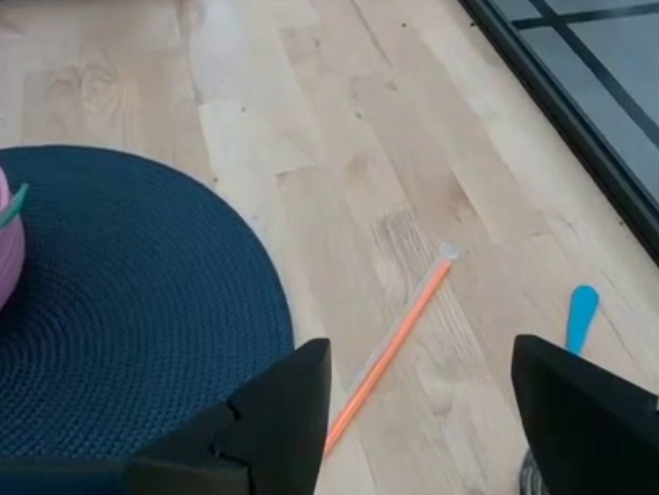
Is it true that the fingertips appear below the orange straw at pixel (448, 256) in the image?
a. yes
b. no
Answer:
a.
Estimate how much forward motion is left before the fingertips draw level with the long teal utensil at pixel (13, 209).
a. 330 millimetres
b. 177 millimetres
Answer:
b.
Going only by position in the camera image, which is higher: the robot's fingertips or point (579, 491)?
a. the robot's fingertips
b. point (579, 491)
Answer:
a.
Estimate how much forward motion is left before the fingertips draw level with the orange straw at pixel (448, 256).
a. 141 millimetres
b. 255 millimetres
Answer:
b.
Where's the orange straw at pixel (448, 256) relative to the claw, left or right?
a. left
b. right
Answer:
b.
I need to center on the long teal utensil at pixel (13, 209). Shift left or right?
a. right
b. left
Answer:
b.
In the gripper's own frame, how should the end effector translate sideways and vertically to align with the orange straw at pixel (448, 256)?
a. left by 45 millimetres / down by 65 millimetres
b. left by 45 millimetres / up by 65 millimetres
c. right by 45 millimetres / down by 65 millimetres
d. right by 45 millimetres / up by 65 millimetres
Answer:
c.
